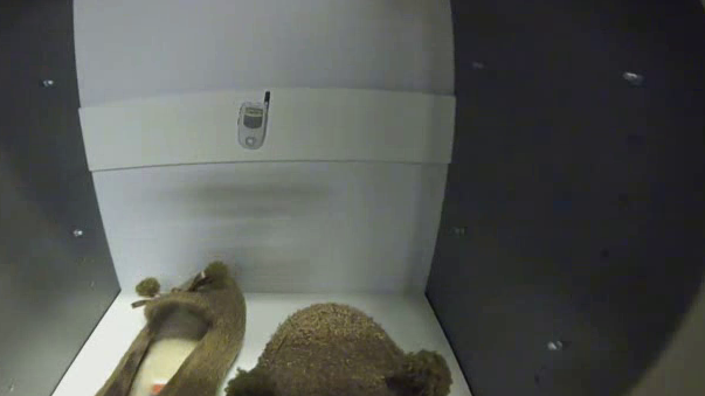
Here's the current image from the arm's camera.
depth check: the point at (242, 223) vs the point at (68, 268), which is farther
Answer:
point at (242, 223)
Which is closer: the point at (529, 53), the point at (366, 284)?
Answer:
point at (529, 53)
is the shoe cabinet near (265, 224) further away than 17 centimetres from cam
Reply YES or NO.
Answer:
YES.
Find out if the point at (75, 145) is farther than 20 centimetres from the camera
Reply YES or NO.
Answer:
YES.
What distance is the point at (327, 133) from the camera at, in centimeters? Leave out the unit.
Answer:
33
Say whether the point at (62, 217) is located less than 38 centimetres from the camera that shot this. Reply YES or NO.
Answer:
YES.
Give the 3D distance separating the shoe cabinet near (265, 224) and the point at (62, 217). Answer in centimeters. Leave out the unit.
Answer:
19
